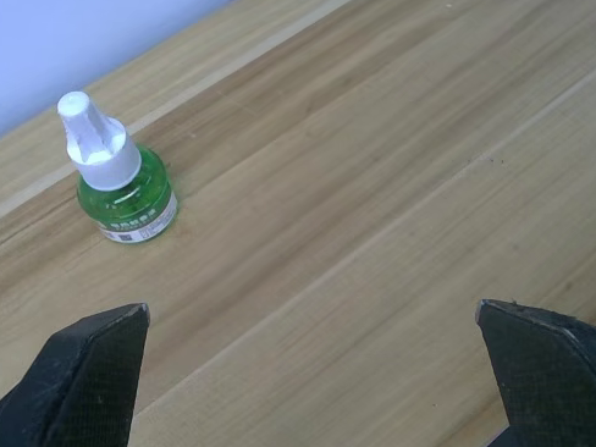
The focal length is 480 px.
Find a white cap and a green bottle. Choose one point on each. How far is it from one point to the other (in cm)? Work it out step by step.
White cap: pixel (100, 148), depth: about 20.0 cm
Green bottle: pixel (125, 192), depth: about 21.3 cm
Offset in the image plane: about 1.7 cm
Depth offset = 21.3 - 20.0 = 1.3 cm
Straight-line distance = sqrt(offset in the image plane^2 + depth offset^2) = sqrt(1.7^2 + 1.3^2) = 2.1 cm
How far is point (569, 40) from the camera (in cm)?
27.4
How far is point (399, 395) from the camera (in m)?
0.20
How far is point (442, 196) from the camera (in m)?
0.24
